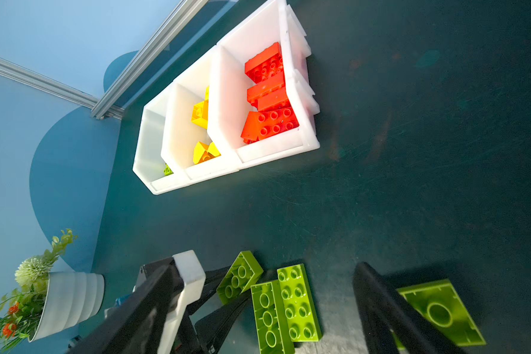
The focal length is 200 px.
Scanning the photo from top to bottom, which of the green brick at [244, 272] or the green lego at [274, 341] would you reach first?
the green brick
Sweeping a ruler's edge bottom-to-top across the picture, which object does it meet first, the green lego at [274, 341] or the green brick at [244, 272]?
the green lego
